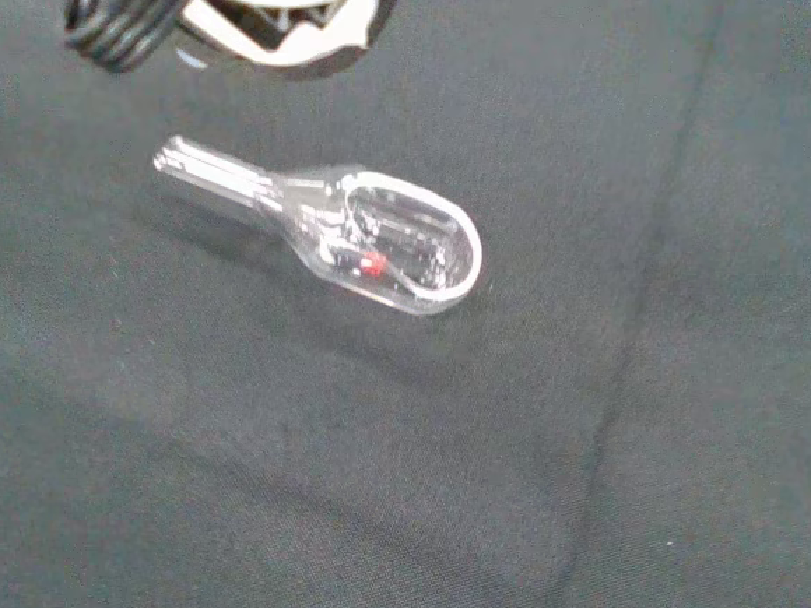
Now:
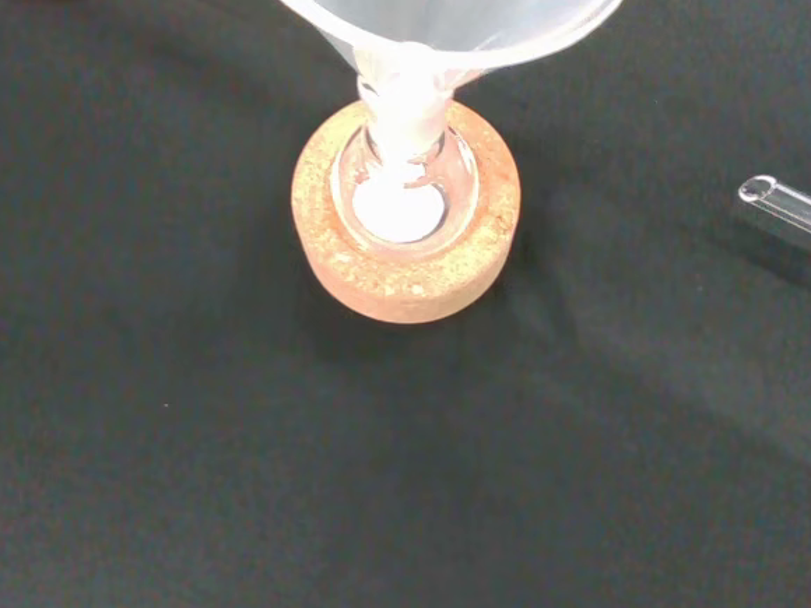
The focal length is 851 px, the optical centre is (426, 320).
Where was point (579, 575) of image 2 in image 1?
out of view
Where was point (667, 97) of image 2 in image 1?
[99, 70]
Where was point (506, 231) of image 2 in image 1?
out of view
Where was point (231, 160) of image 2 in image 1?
out of view
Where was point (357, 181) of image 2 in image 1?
out of view
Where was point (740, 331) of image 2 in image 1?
[161, 318]
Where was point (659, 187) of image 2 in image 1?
[77, 165]
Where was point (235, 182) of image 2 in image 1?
out of view
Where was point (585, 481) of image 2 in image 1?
out of view
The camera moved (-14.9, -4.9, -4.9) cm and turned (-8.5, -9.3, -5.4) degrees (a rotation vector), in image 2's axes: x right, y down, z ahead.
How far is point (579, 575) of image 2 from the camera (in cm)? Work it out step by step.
Same point in image 1: out of view, so can't triangulate
Depth: about 28.5 cm
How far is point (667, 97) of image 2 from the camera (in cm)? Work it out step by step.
Same point in image 1: (99, 70)
Lens distortion: small
With the camera's turn undone = (99, 70) rotated by (8.5, 9.3, 5.4) degrees = (266, -83)
Disparity in x = 266 - 667 = -401 px
Pixels from centre = 266 - 426 = -160 px
Depth = (focal length * move right - pixels from centre * move ahead) / disparity = (851 * (-14.9) - (-160) * (-4.9)) / (-401) = (-12679.9 - 784) / (-401) = -13463.9 / (-401) = 33.6 cm
